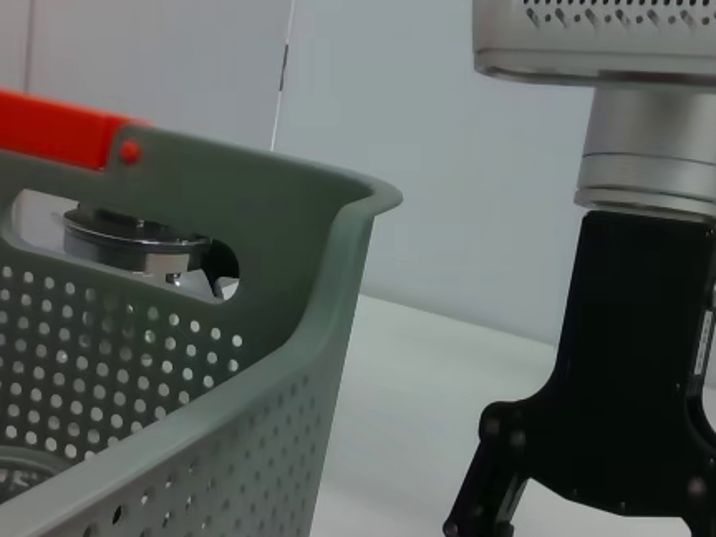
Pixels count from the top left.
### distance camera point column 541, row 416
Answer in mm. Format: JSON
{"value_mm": 332}

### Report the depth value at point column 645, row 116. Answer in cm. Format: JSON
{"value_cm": 30}

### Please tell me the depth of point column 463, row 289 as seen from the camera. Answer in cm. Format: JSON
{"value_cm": 90}

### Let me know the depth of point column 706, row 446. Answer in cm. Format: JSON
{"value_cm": 31}

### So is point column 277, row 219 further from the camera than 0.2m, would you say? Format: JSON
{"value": true}

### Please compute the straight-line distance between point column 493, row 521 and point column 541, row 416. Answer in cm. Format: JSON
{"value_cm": 5}

